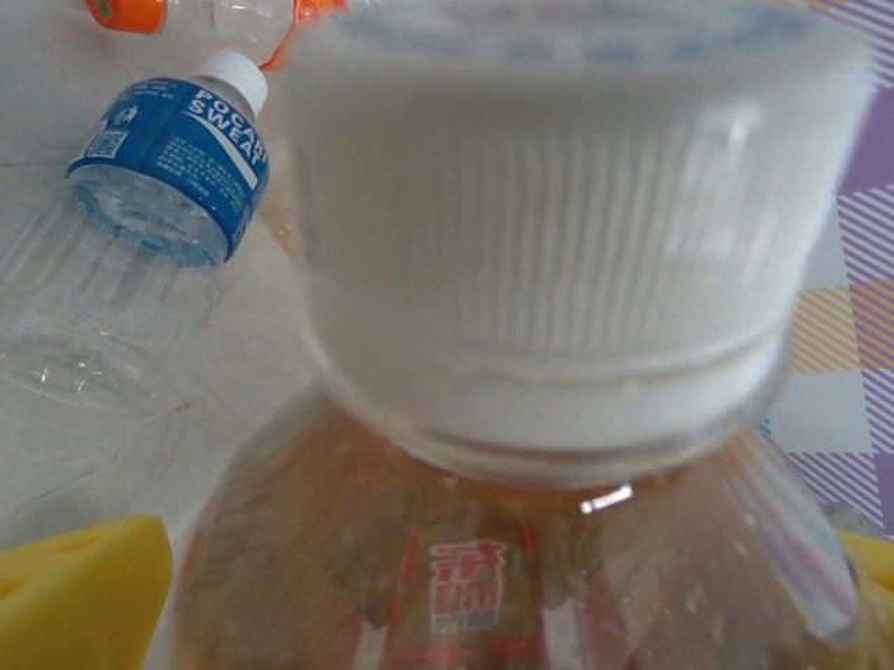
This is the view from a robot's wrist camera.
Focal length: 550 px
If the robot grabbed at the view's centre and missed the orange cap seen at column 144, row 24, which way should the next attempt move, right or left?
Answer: left
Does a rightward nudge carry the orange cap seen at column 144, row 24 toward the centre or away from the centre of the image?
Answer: toward the centre
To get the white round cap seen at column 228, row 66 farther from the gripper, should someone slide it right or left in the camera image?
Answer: left
